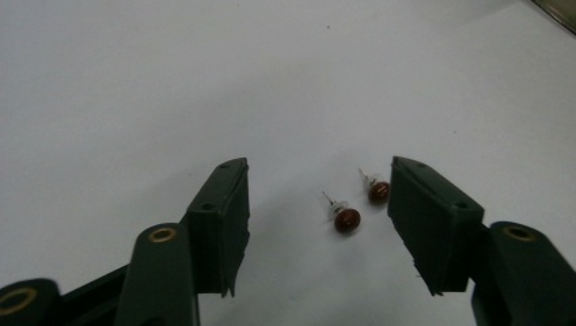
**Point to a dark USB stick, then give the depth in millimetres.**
dark USB stick not visible

